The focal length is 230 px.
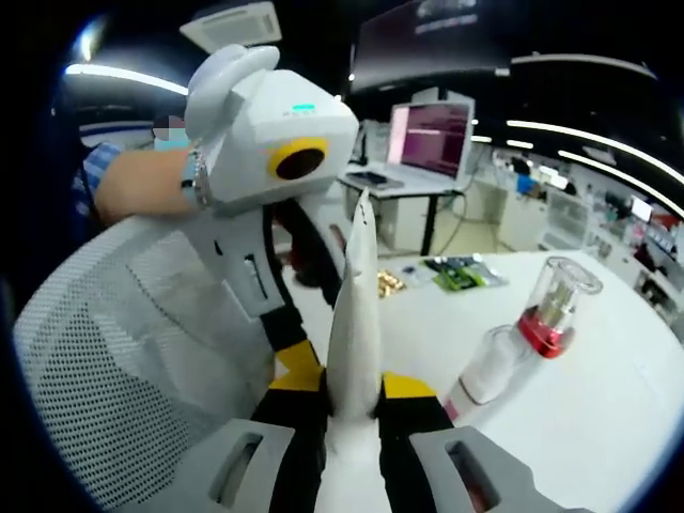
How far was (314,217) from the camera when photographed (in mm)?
139

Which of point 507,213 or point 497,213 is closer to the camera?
point 507,213

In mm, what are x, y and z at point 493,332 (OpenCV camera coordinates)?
(79, 38, 109)

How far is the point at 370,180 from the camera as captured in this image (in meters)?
0.49

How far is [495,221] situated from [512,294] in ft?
10.52

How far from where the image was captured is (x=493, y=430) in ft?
0.48

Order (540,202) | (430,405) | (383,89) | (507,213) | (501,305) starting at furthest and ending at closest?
(507,213) > (540,202) > (383,89) > (501,305) > (430,405)

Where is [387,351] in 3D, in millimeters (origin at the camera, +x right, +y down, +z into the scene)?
(37, 97, 248)

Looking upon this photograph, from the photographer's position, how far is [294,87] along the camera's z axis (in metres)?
0.07

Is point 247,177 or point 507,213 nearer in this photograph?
point 247,177

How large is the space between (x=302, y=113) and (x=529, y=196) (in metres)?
2.96

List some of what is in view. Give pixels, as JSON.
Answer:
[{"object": "white mesh basket", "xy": [117, 354]}, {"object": "flat white tube", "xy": [356, 321]}, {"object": "white desk", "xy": [600, 429]}]

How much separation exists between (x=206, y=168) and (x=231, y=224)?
1.45 inches

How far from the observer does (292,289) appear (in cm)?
34.7

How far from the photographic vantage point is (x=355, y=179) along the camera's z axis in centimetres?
52.6

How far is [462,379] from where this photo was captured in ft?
0.40

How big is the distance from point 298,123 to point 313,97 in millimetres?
17

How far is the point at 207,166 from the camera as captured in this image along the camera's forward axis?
0.08 metres
